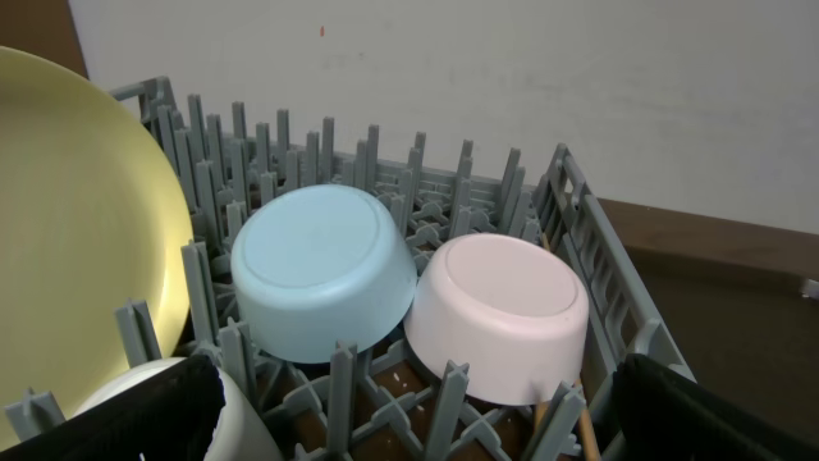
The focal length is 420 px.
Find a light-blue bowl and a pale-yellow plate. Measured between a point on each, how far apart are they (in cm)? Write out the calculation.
Light-blue bowl: pixel (323, 264), depth ≈ 23.1 cm
Pale-yellow plate: pixel (95, 223), depth ≈ 23.0 cm
Gap in the image plane ≈ 13.0 cm
Depth gap = 23.1 - 23.0 = 0.1 cm
Straight-line distance = √(gap in the image plane² + depth gap²) = √(13.0² + 0.1²) = 13.0 cm
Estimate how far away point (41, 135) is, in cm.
20.4
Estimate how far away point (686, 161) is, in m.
0.57
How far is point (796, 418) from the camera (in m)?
0.30
